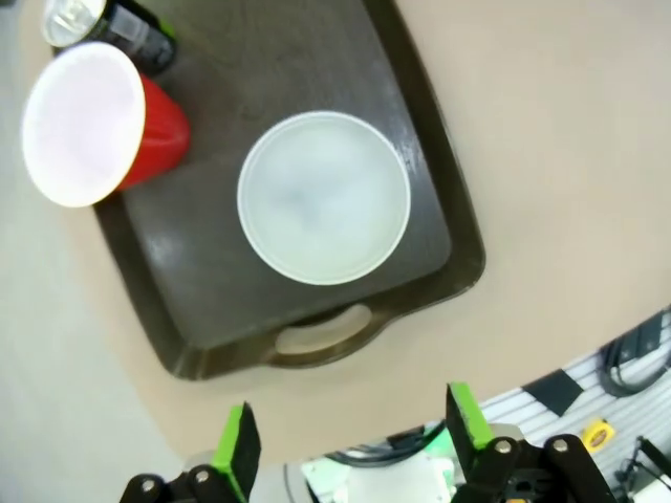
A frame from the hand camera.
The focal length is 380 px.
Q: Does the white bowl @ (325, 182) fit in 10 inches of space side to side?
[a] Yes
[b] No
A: [a]
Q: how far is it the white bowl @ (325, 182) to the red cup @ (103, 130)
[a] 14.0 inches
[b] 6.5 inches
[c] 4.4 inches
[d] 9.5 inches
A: [b]
